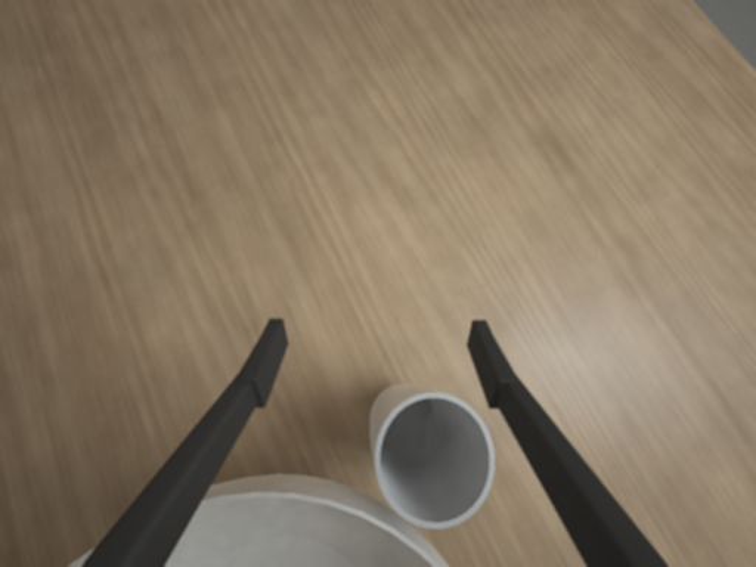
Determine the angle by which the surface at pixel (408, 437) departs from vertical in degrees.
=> ~90°
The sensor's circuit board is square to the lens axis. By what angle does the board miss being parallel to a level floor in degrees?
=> ~15°
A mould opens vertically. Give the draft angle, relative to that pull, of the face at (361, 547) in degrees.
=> ~58°
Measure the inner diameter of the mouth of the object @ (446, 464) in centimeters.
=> ~5.5 cm
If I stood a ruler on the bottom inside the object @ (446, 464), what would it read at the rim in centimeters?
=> ~8.7 cm
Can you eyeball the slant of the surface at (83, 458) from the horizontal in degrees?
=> ~0°
